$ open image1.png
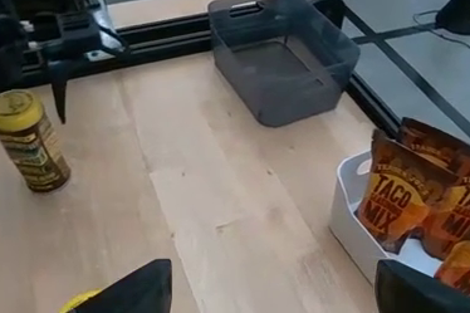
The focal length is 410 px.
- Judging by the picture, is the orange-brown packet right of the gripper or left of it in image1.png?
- right
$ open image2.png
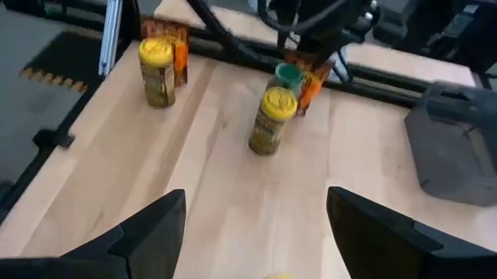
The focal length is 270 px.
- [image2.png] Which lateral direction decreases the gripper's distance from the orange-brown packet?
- left
